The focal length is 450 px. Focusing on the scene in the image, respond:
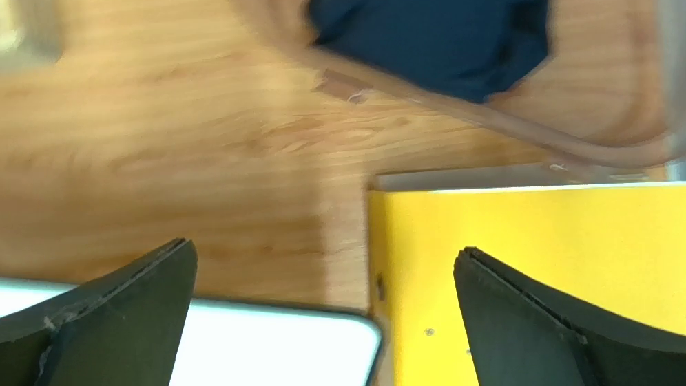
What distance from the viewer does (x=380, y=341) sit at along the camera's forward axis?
25.7 cm

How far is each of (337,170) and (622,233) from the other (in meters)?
0.243

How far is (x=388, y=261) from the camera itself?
371mm

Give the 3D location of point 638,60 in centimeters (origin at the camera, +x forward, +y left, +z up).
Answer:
(45.0, -29.1, 13.1)

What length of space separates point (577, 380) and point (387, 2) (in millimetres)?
276

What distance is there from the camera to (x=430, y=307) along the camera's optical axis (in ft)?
1.185

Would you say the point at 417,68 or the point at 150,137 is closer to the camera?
the point at 417,68

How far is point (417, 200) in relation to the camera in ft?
1.176

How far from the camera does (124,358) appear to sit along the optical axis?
0.313ft

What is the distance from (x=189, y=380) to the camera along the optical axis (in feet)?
0.939

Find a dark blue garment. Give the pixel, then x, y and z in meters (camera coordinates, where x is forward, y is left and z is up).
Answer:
[438,19], at (0.302, -0.064, 0.116)

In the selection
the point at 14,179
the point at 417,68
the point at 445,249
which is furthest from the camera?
the point at 14,179

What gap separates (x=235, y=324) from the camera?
0.811 feet

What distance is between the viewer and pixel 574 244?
1.118 ft

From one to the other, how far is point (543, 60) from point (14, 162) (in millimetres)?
501

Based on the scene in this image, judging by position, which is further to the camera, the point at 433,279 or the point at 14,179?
the point at 14,179

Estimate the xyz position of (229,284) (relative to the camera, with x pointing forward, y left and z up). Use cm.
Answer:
(43.5, 11.3, -9.1)

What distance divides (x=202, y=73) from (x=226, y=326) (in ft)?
0.892
